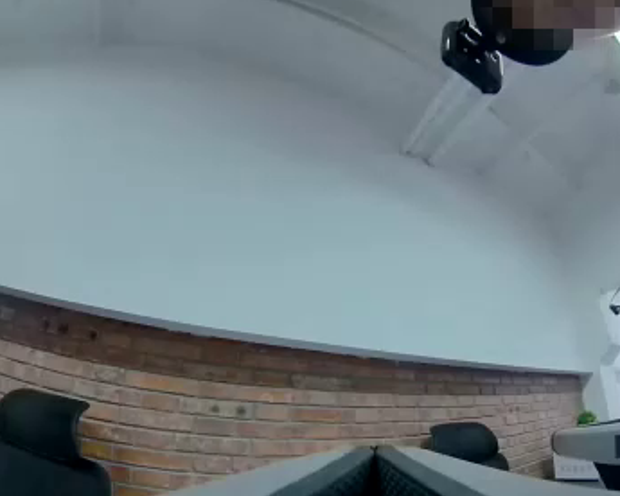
Q1. Calculate the distance from the surface at x=272, y=162 to the surface at x=599, y=270.
A1. 2.73 m

Q2. What distance is there between the surface at x=241, y=151 and the surface at x=360, y=168?
A2. 0.62 m

Q3. what is distance between the surface at x=329, y=169 and the surface at x=302, y=88
A3. 0.83 m

Q4. depth from camera for the surface at x=329, y=169
A4. 1.40 m

Q5. Looking at this photo, is the surface at x=241, y=151 farther from the camera than the surface at x=360, y=168?
A5. no

Q6. Give me the depth of the surface at x=507, y=96.
A6. 1.64 m

